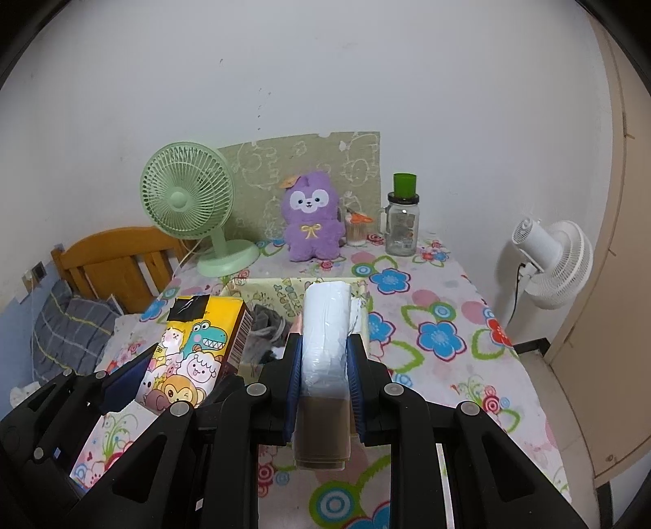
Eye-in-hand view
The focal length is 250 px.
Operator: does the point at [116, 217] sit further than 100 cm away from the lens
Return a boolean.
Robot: false
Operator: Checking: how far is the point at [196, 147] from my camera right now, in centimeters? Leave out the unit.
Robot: 37.4
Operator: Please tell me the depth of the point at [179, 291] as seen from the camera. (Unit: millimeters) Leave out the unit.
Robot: 516
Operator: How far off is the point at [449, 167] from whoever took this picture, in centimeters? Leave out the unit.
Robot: 57.2
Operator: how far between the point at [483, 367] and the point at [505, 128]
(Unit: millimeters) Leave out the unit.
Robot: 662
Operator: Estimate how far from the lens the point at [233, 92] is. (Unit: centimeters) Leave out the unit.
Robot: 47.6
